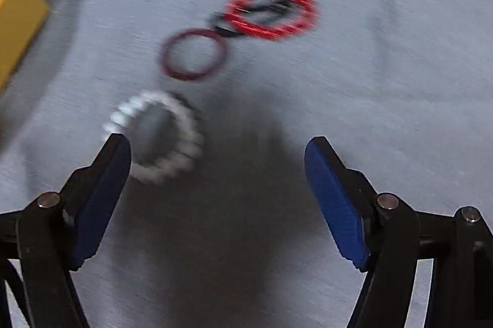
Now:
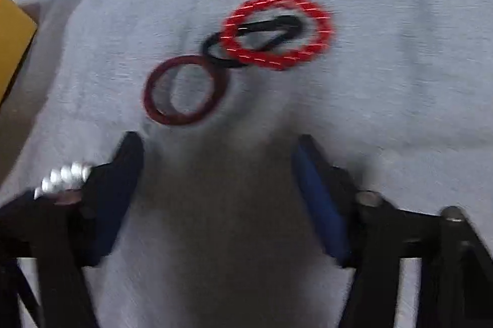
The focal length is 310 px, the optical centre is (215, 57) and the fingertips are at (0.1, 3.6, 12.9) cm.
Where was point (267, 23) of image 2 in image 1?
[264, 6]
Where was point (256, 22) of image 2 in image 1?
[254, 5]
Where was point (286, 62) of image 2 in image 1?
[279, 34]
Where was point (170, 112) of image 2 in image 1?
[182, 71]
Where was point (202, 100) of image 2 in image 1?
[210, 61]
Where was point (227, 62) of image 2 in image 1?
[231, 33]
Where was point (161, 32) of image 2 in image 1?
[173, 14]
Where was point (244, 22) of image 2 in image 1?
[245, 5]
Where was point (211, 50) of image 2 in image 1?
[217, 23]
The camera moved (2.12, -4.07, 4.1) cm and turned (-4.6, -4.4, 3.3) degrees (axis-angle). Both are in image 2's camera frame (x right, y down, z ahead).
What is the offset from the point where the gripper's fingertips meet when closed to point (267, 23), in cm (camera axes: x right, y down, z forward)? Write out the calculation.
Match in image 1: (264, 6)
Lens distortion: small
Without the rotation = (264, 6) rotated by (4.6, 4.4, -3.3) degrees = (286, -24)
Disparity in y = -24 - 23 = -47 px
Pixels from centre = -24 - 57 = -81 px
Depth = (focal length * move down - pixels from centre * move ahead) / disparity = (310 * (-4.07) - (-81) * 4.1) / (-47) = (-1261.7 - (-332.1)) / (-47) = -929.6 / (-47) = 19.8 cm
Right of the camera = (x - centre x) * depth / focal length = (267 - 215) * 19.8 / 310 = 3.3 cm
Down from the camera = (y - centre y) * depth / focal length = (23 - 57) * 19.8 / 310 = -2.2 cm
Offset = (right, down, depth) - fingertips = (3.3, -2.2, 19.8) - (0.1, 3.6, 12.9) = (3.2, -5.8, 6.9) cm
Between the fingers? no
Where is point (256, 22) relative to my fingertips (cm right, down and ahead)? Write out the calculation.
Match in image 1: (254, 5)
Lens distortion: small
Without the rotation = (254, 5) rotated by (4.6, 4.4, -3.3) degrees = (275, -25)
Disparity in y = -25 - 22 = -47 px
Pixels from centre = -25 - 57 = -82 px
Depth = (focal length * move down - pixels from centre * move ahead) / disparity = (310 * (-4.07) - (-82) * 4.1) / (-47) = (-1261.7 - (-336.2)) / (-47) = -925.5 / (-47) = 19.7 cm
Right of the camera = (x - centre x) * depth / focal length = (256 - 215) * 19.7 / 310 = 2.6 cm
Down from the camera = (y - centre y) * depth / focal length = (22 - 57) * 19.7 / 310 = -2.2 cm
Offset = (right, down, depth) - fingertips = (2.6, -2.2, 19.7) - (0.1, 3.6, 12.9) = (2.5, -5.8, 6.8) cm
Between the fingers? no
